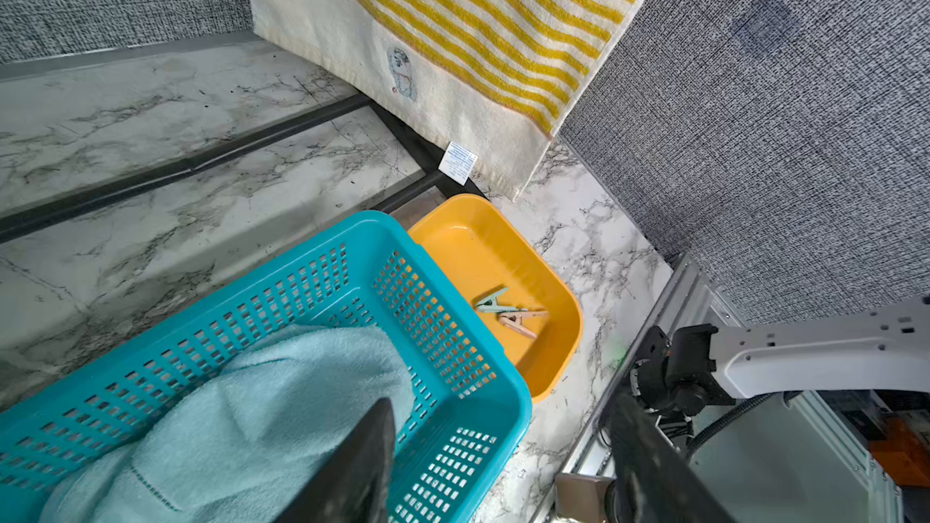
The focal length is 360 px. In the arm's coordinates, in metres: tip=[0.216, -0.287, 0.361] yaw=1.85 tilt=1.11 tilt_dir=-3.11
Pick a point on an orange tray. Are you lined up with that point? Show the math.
Orange tray: pixel (485, 256)
Going straight down, the gripper lands at: (346, 451)
Offset right in the picture: about 0.142 m
Offset up in the picture: about 0.226 m
Picture right, in the arm's axes = (cos(yaw), sin(yaw)) = (cos(1.85), sin(1.85)) = (-0.276, 0.961)
Picture up, in the arm's axes = (-sin(yaw), cos(yaw)) = (-0.961, -0.276)
Move = offset right * picture right + offset up * picture up = 0.142 * (-0.276, 0.961) + 0.226 * (-0.961, -0.276) = (-0.256, 0.074) m
Target = tip + move = (0.216, -0.287) + (-0.256, 0.074) = (-0.040, -0.213) m
Length of the move = sqrt((-0.256)^2 + 0.074^2) = 0.266 m
Lined up (within 0.02 m)? 0.266 >= 0.02, so no
